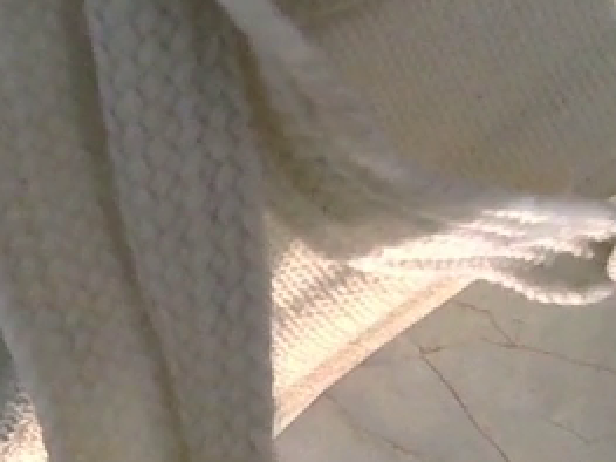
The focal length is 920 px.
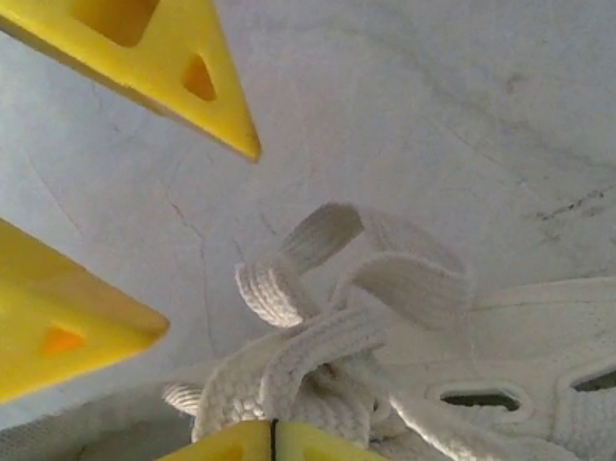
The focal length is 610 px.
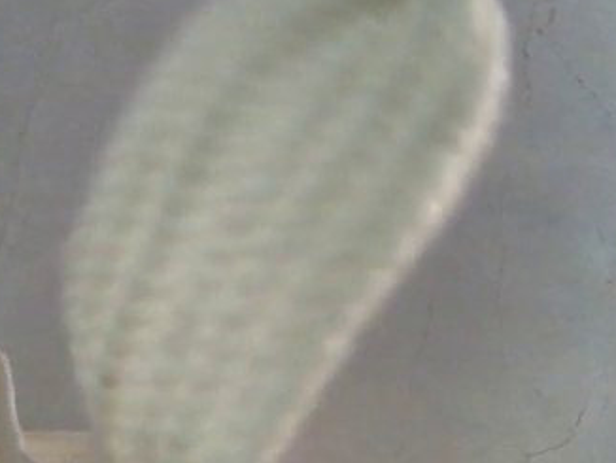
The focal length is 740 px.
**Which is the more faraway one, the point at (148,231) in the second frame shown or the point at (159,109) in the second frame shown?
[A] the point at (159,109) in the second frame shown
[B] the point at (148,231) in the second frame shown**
[B] the point at (148,231) in the second frame shown

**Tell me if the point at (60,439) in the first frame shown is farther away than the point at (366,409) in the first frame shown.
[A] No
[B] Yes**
[A] No

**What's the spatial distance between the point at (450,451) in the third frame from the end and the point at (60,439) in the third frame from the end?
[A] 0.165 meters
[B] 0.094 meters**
[B] 0.094 meters

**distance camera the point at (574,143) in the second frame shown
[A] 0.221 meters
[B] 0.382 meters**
[A] 0.221 meters

